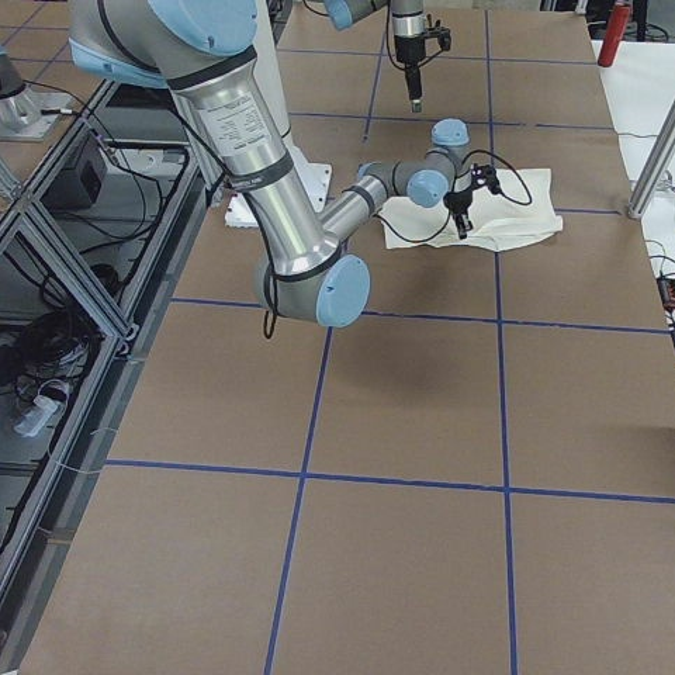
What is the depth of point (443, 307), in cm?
126.1
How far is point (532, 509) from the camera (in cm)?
98.4
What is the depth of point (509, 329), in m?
1.223
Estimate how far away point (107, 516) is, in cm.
97.5
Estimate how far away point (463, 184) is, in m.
1.181
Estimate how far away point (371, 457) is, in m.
1.043
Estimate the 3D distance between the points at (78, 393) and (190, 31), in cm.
177.1
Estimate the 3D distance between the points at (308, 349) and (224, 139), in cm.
60.0
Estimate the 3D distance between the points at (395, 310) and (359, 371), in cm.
18.9
